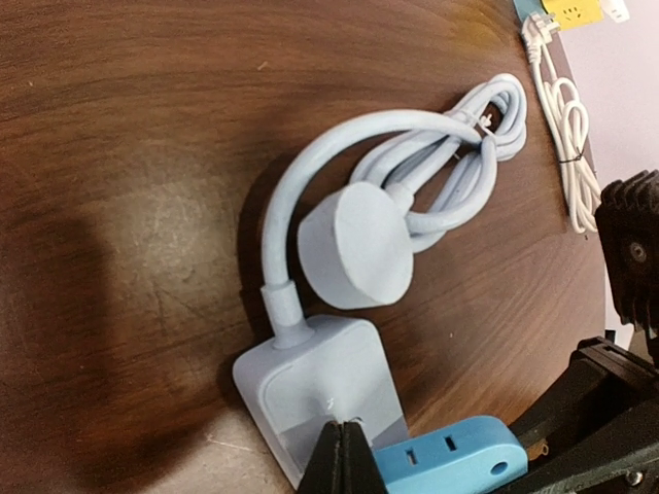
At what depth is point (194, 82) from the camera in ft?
0.321

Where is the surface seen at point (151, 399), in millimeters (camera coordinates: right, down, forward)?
(-57, 44, 89)

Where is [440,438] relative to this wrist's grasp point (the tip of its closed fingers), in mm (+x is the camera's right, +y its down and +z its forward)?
(31, 3, 1)

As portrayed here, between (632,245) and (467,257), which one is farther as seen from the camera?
(467,257)

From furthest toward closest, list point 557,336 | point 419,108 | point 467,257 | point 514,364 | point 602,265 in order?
point 602,265, point 557,336, point 514,364, point 467,257, point 419,108

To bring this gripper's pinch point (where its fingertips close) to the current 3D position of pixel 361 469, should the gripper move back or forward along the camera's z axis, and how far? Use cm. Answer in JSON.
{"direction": "back", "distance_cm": 2.6}

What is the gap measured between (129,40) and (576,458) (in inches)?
7.82

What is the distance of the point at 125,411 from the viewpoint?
0.275 feet

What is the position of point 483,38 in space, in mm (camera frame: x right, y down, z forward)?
(114, -171, 218)

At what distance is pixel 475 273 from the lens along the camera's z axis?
0.625 ft

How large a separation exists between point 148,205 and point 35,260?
0.038 meters

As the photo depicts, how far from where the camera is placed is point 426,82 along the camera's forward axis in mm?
169

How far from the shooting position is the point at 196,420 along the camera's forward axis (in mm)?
97

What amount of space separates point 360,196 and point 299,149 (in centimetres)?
4.0

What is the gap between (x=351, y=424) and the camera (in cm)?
8.7

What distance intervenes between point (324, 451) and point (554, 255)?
0.969 ft

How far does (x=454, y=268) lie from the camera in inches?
7.00

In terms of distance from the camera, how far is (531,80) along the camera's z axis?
0.276m

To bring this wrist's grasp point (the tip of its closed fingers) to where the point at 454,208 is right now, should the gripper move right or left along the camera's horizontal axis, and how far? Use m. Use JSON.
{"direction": "right", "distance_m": 0.042}

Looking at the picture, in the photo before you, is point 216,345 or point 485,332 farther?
point 485,332

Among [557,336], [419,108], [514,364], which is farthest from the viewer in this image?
[557,336]

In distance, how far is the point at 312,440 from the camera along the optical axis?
0.299 ft

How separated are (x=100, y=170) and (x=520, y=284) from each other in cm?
25.5

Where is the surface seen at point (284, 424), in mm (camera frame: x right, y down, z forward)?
(-15, 46, 88)

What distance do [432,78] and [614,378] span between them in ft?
0.572

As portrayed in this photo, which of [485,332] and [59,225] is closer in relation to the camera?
[59,225]

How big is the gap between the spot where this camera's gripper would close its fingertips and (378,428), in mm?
18
